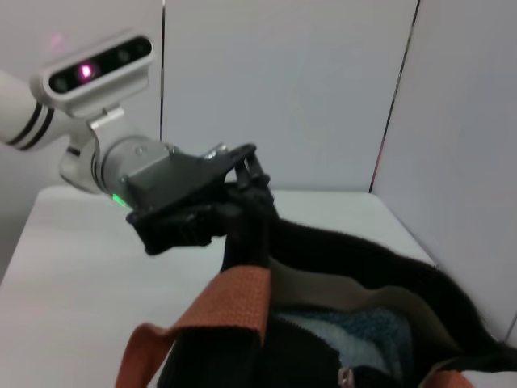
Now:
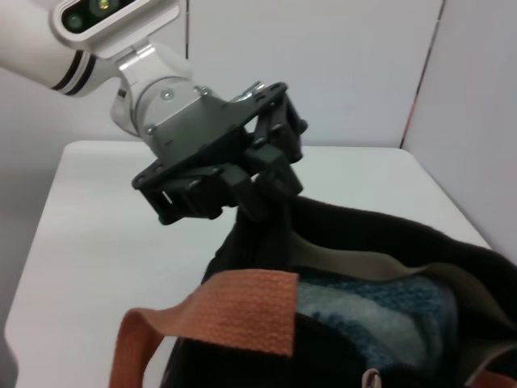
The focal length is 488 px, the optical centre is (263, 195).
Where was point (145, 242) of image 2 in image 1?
[114, 285]
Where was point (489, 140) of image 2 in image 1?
[449, 185]
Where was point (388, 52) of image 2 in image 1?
[353, 103]
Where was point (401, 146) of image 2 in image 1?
[370, 191]
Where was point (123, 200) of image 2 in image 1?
[95, 244]
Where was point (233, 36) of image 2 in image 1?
[206, 87]
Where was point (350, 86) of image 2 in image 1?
[319, 134]
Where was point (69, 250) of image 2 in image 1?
[37, 293]
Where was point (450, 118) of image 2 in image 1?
[413, 164]
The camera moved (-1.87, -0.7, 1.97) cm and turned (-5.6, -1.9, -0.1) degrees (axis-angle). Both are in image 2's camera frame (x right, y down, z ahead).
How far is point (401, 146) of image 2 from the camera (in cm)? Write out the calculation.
Match in image 1: (370, 191)
Lens distortion: small
With the camera's turn undone = (370, 191) rotated by (5.6, 1.9, 0.1) degrees = (388, 143)
Disparity in x = 388 - 401 = -13 px
Pixels from centre = 388 - 263 = 125 px
Depth = (focal length * move right - pixels from centre * move ahead) / disparity = (488 * (-1.87) - 125 * 1.97) / (-13) = (-912.56 - 246.25) / (-13) = -1158.81 / (-13) = 89.1 cm
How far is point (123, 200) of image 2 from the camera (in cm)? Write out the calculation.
Match in image 1: (95, 244)
Lens distortion: small
With the camera's turn undone = (95, 244) rotated by (5.6, 1.9, 0.1) degrees = (114, 196)
Disparity in x = 114 - 123 = -9 px, too small to triangulate
Depth: about 66.3 cm
